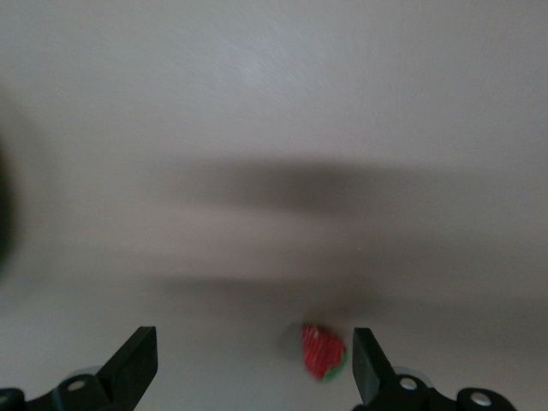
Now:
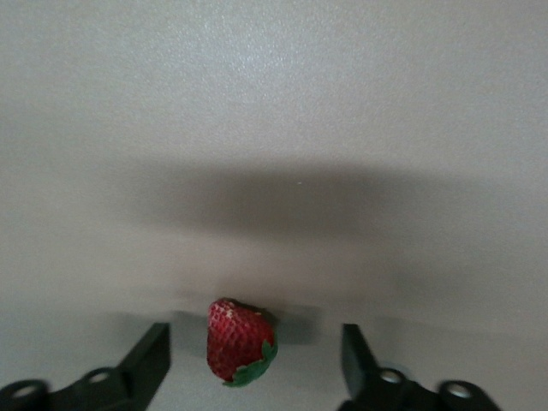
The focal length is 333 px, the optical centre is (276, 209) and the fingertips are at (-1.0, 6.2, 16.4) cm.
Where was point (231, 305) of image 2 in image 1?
[315, 328]
